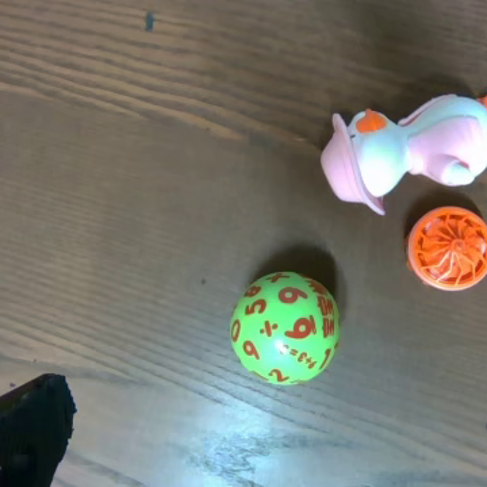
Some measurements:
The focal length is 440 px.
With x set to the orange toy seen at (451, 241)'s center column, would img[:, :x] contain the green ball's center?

Yes

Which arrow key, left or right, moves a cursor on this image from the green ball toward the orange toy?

Right

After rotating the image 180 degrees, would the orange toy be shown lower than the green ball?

Yes

